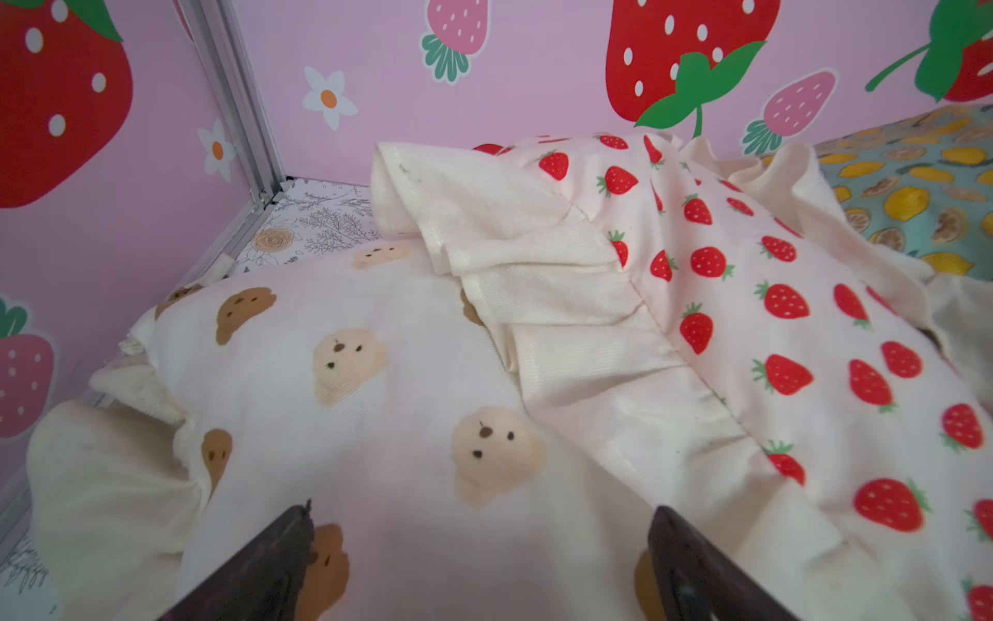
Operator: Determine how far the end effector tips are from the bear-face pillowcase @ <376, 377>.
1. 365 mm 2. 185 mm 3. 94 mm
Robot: 3
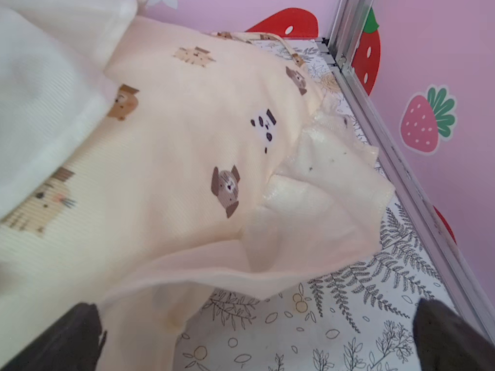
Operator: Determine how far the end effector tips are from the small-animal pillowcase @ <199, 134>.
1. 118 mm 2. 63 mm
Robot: 1
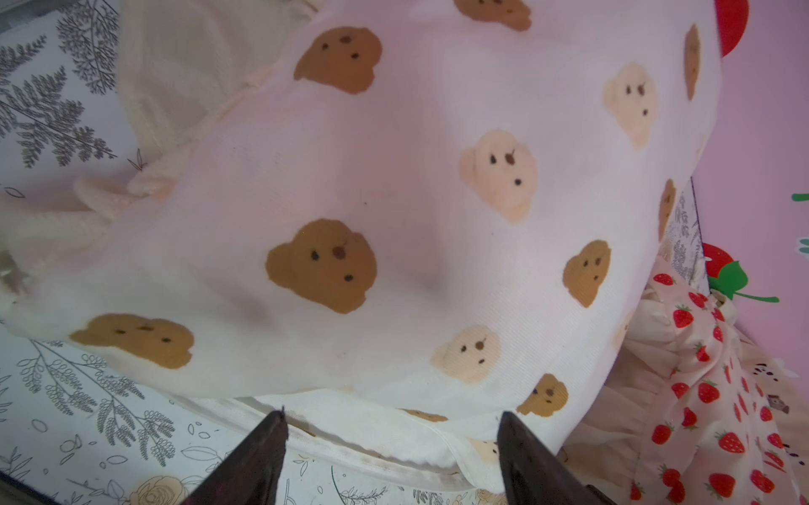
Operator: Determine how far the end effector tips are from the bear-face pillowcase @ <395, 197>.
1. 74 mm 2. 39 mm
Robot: 1
